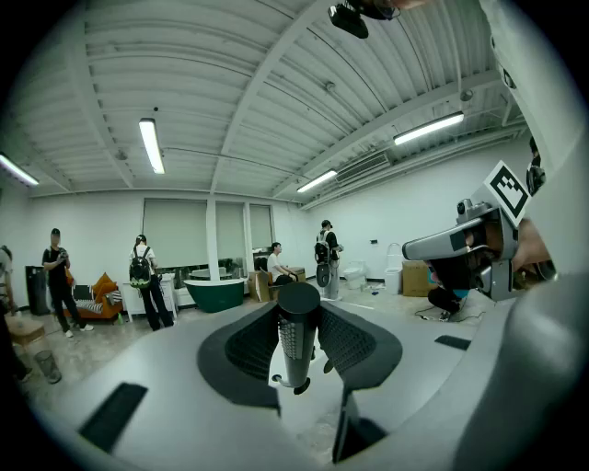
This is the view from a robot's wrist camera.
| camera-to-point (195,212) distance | 2.85m |
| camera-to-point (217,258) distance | 3.00m |
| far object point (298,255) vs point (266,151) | point (298,255) |
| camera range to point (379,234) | 3.12m |
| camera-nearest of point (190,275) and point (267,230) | point (190,275) |
